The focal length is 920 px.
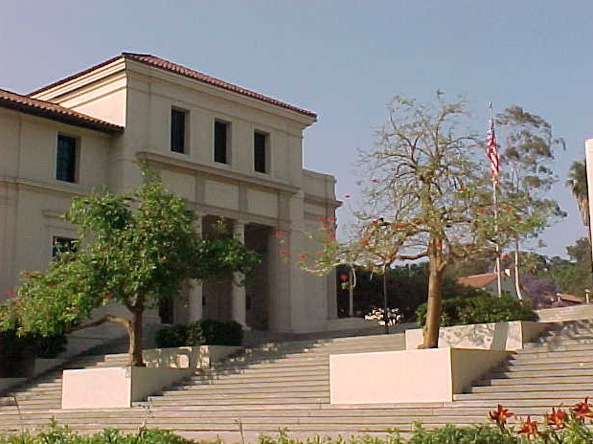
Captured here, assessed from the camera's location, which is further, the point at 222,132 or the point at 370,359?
the point at 222,132

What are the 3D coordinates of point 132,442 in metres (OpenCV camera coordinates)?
(-1.64, 2.21, 9.18)

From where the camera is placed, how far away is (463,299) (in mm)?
21090

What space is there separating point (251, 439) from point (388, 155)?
7.20 metres

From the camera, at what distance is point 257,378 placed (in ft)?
71.1

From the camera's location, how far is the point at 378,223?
19694 mm

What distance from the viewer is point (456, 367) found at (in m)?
16.7

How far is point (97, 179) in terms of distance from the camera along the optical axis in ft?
101

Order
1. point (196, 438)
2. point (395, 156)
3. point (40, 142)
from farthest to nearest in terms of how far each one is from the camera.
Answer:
1. point (40, 142)
2. point (395, 156)
3. point (196, 438)

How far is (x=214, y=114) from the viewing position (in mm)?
33650

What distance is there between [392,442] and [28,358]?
63.1ft

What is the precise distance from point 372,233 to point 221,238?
7228 mm

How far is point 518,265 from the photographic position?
21330 mm

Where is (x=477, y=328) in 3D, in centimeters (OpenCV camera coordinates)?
(391, 230, 1982)

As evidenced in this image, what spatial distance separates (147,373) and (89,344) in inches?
280

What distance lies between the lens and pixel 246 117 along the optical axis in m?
34.8

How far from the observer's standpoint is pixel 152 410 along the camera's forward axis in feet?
65.1

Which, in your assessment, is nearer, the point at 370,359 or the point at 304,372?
the point at 370,359

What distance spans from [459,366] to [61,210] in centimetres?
1684

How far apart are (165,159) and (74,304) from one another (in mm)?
10472

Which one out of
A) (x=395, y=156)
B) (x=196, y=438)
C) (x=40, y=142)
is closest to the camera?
(x=196, y=438)

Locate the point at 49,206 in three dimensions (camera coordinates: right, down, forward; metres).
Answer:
(-7.91, -0.51, 29.36)

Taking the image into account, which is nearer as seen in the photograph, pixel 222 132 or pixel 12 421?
pixel 12 421
